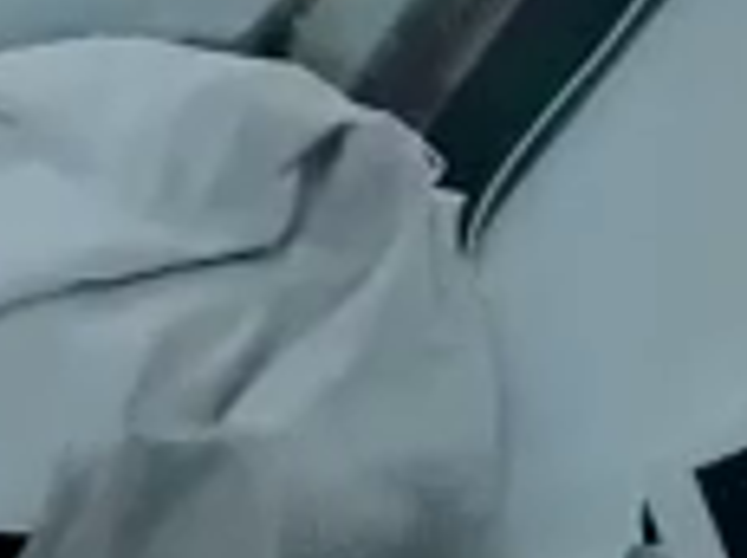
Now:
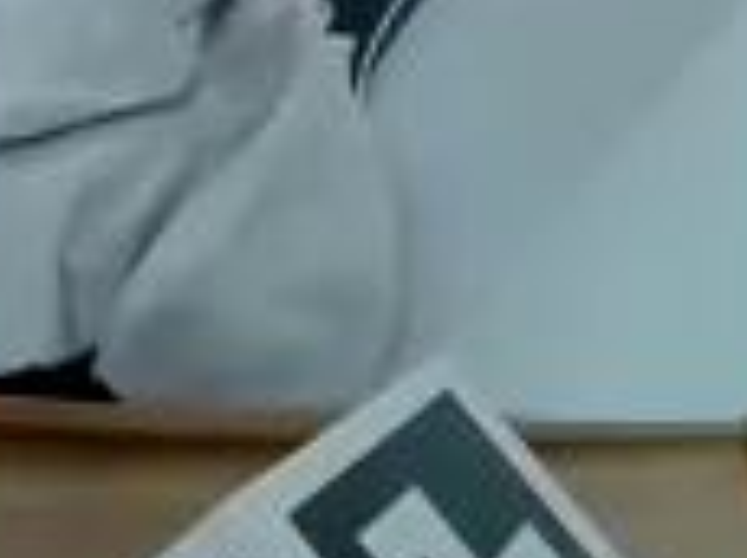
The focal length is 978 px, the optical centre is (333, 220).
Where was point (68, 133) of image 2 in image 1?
[151, 278]
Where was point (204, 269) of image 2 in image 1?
[286, 437]
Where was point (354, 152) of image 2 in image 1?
[456, 320]
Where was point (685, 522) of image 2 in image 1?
out of view
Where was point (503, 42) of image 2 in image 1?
[625, 207]
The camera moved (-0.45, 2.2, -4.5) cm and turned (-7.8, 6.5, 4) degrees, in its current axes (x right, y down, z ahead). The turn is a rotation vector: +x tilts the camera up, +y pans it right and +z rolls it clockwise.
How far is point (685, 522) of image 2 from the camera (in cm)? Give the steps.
Same point in image 1: out of view, so can't triangulate
Depth: about 54.6 cm
